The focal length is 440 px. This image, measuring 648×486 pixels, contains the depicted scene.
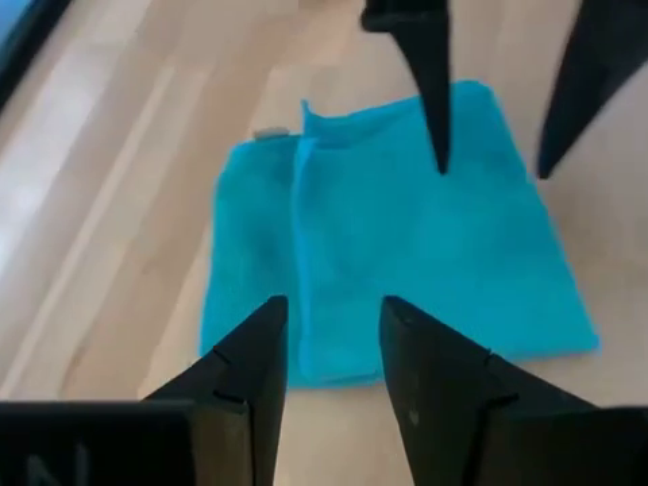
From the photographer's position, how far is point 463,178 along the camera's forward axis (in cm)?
22.3

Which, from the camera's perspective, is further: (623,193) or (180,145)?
(180,145)

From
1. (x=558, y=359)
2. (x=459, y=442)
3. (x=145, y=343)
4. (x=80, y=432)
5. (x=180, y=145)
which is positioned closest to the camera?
(x=80, y=432)

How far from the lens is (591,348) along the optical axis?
187 millimetres

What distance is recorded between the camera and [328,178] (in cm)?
23.7

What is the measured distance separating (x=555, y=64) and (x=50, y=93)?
36.8 centimetres

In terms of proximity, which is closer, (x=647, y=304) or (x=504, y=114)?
(x=647, y=304)

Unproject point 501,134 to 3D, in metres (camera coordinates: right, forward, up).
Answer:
(0.090, 0.231, 0.056)

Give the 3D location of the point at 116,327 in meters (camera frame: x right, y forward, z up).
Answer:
(-0.119, 0.241, -0.048)

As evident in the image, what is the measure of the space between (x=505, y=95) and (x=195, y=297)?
0.207 metres

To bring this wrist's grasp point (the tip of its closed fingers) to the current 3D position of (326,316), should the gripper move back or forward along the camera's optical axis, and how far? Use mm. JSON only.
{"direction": "forward", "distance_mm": 96}

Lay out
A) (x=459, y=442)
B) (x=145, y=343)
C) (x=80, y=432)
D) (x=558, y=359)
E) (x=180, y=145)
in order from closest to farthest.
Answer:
(x=80, y=432) < (x=459, y=442) < (x=558, y=359) < (x=145, y=343) < (x=180, y=145)

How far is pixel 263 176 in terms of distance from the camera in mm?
248

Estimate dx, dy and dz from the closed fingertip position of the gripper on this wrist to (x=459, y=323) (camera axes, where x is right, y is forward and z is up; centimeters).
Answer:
(5.6, 8.3, -1.5)

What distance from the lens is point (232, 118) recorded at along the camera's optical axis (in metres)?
0.290

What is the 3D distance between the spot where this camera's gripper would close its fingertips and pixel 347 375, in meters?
0.097

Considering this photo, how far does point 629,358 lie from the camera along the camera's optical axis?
0.185 meters

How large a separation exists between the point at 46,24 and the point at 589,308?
0.469 metres

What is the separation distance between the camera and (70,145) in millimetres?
315

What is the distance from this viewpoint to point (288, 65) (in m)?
0.300

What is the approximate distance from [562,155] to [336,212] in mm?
102

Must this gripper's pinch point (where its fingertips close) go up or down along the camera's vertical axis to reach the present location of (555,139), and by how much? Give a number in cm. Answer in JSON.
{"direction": "up", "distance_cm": 6.1}

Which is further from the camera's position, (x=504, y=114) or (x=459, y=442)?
(x=504, y=114)

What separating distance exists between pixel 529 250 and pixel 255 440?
0.575 feet

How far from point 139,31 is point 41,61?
0.319 feet

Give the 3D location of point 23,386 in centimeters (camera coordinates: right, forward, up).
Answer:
(-17.4, 23.8, -8.3)

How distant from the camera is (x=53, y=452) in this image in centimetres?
3.4
